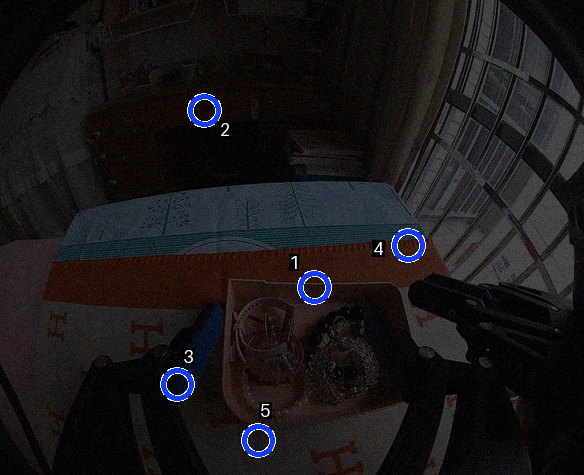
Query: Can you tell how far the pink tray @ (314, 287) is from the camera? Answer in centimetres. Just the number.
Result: 21.6
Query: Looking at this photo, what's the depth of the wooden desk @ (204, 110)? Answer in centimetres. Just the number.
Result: 74.0
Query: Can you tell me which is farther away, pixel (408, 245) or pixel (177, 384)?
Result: pixel (408, 245)
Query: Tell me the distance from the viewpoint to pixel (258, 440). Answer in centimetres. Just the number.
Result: 15.2
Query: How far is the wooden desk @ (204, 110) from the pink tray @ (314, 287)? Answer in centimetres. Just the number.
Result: 87.7
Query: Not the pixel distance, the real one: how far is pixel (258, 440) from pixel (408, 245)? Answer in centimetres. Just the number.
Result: 33.3
